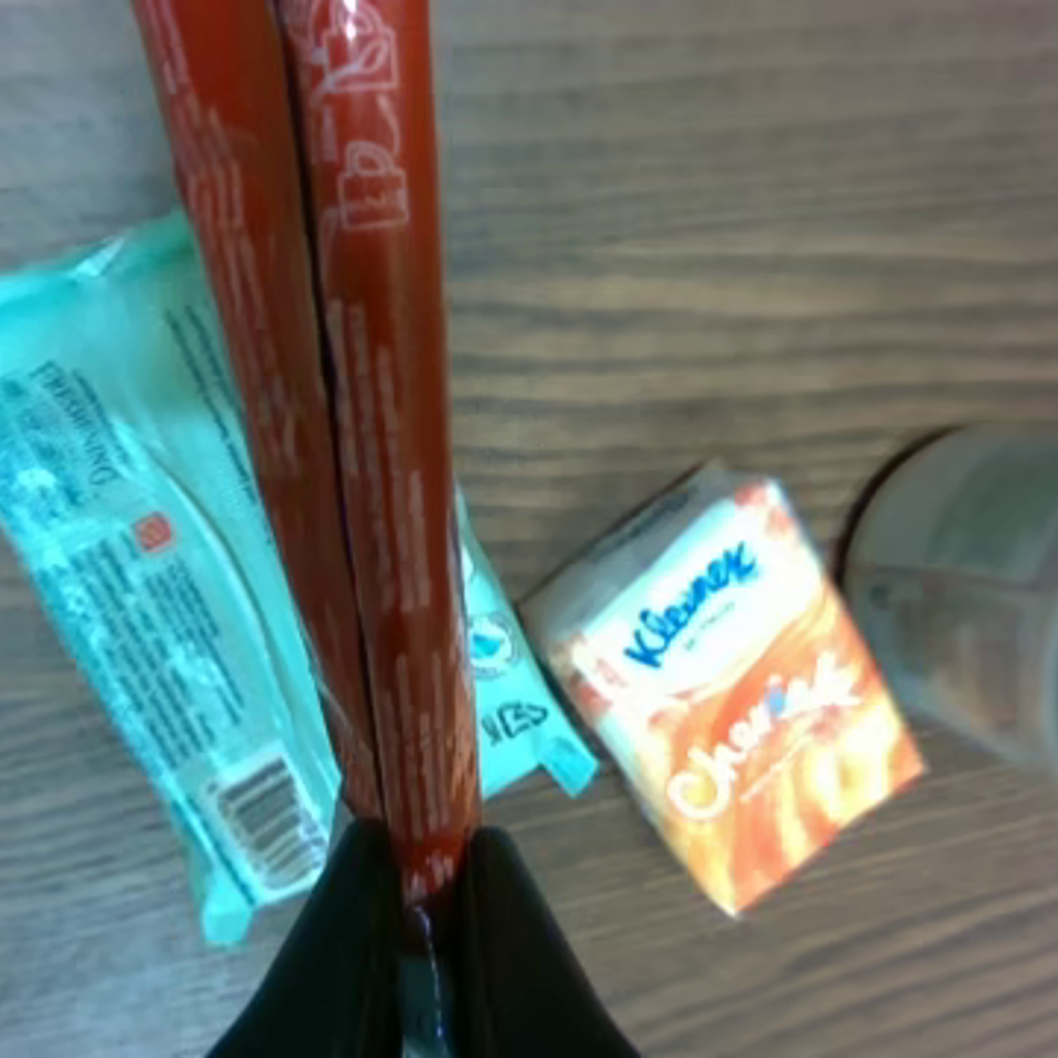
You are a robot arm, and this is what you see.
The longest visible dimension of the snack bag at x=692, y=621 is 8 cm.
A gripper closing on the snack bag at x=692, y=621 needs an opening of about 5 cm.
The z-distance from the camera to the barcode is 16 cm.
